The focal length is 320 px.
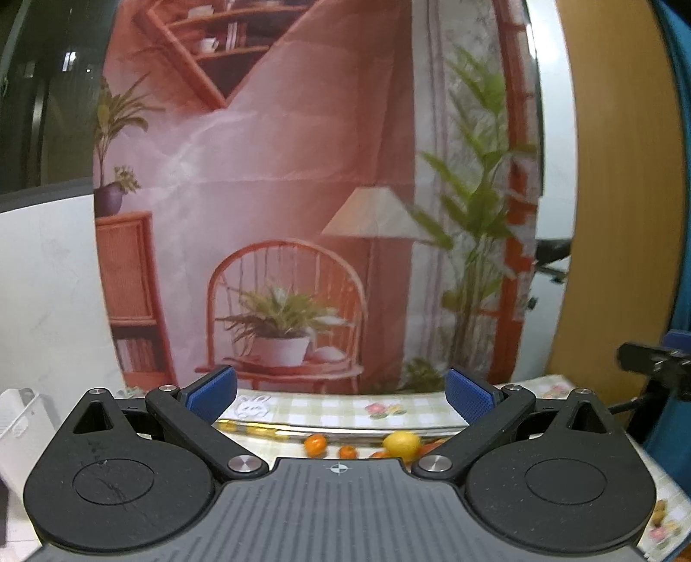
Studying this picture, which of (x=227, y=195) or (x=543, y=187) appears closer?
(x=227, y=195)

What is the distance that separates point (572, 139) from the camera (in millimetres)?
976

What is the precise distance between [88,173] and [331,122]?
100.2cm

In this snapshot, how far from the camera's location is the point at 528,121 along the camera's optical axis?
693 mm

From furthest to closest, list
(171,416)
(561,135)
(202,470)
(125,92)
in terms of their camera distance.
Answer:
(561,135) > (125,92) > (171,416) > (202,470)

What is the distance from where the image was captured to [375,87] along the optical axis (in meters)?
0.65

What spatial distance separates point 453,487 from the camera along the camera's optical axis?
0.05 metres

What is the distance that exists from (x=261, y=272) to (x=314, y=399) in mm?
318

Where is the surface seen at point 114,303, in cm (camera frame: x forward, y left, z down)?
(73.1, 62.1, 3.2)

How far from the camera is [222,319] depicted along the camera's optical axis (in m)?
0.78

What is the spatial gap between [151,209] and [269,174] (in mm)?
309

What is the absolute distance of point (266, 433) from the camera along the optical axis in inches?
20.83

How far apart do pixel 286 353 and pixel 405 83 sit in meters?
0.75

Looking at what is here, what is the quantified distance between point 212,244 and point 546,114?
4.589ft

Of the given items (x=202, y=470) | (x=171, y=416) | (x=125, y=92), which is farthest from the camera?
(x=125, y=92)

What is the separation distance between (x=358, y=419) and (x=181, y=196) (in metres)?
0.64

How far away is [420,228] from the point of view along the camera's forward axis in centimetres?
75.7

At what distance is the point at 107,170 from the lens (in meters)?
0.63

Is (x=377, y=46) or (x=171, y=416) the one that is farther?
(x=377, y=46)

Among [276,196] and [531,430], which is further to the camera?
[276,196]

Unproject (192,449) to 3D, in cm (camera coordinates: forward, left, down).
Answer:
(6.5, 3.5, 3.8)

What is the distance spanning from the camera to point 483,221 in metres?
0.77

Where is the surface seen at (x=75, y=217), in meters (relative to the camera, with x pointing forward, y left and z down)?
(0.861, 0.966, -0.271)
